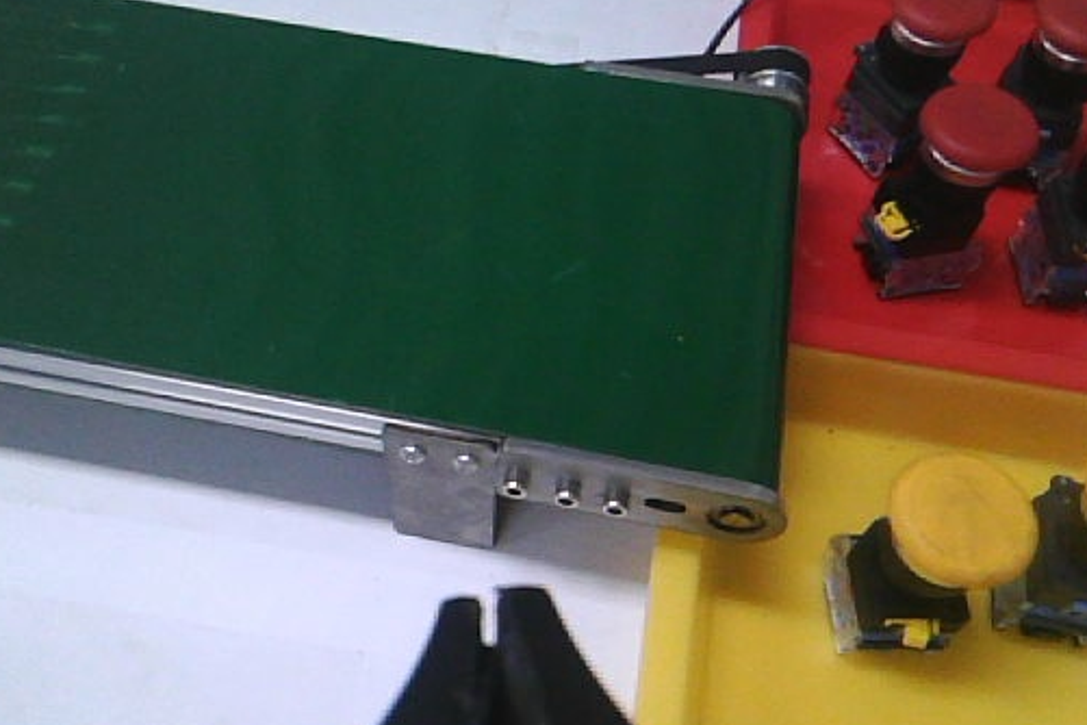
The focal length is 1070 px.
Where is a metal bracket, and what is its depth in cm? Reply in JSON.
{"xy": [441, 474], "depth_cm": 31.3}
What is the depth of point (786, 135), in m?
0.358
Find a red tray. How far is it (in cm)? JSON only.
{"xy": [823, 7], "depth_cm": 49.7}
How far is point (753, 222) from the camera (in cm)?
33.8
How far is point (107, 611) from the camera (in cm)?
34.0
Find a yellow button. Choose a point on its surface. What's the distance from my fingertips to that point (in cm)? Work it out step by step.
Where the fingertips would meet: at (513, 678), depth: about 11.7 cm
Yellow button: at (962, 519), depth: about 27.7 cm
Forward = object depth - fingertip depth = 27.7 - 11.7 = 16.0 cm
Right of the fingertips: about 12.0 cm
Down from the fingertips: about 0.3 cm
Distance = sqrt(forward^2 + right^2 + down^2) = sqrt(16.0^2 + 12.0^2 + 0.3^2) = 20.0 cm
